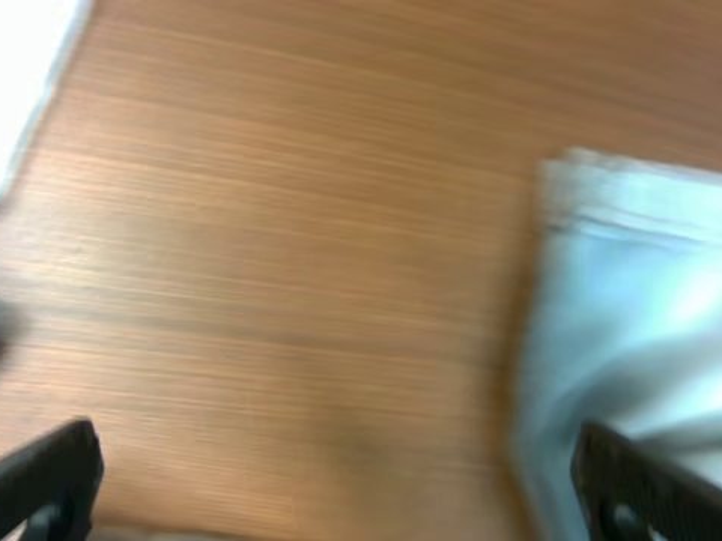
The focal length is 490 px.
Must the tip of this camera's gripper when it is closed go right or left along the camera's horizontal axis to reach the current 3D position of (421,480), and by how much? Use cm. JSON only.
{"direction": "right", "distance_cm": 3.2}

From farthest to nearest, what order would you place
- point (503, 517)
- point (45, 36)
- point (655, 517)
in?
1. point (503, 517)
2. point (45, 36)
3. point (655, 517)

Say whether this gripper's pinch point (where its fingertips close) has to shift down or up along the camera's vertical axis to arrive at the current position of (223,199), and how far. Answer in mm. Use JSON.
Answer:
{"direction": "up", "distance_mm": 65}

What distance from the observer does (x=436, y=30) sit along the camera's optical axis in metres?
0.226

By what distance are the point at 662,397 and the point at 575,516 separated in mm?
72

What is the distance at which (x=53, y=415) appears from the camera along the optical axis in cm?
19.4

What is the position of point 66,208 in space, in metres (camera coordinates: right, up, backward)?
(-0.122, 0.026, -0.196)

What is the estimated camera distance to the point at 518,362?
0.231 metres

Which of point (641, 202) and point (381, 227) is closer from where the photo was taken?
point (381, 227)

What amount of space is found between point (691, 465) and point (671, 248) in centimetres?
10.8

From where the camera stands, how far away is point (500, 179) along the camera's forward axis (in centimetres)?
23.1

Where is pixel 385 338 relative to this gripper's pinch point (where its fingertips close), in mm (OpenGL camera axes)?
(16, 3, -124)

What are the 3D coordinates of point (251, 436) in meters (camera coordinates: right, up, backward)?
(-0.047, -0.072, -0.208)

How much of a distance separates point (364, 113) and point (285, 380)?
124mm

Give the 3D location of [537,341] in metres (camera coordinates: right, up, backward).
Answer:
(0.083, -0.034, -0.233)

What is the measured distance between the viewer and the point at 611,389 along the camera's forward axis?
23.9 cm

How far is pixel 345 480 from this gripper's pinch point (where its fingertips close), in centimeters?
13.4

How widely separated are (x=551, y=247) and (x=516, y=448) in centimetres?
9.6

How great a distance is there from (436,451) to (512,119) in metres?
0.158

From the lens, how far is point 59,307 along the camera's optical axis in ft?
0.639

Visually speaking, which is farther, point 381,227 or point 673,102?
point 673,102

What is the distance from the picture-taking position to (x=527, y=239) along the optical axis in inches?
9.15

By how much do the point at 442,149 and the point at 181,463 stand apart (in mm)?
180

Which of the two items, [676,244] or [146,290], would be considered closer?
[146,290]

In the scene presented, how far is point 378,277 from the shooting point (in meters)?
0.219

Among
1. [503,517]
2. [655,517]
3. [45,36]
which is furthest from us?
[503,517]

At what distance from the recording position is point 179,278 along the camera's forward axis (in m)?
0.204
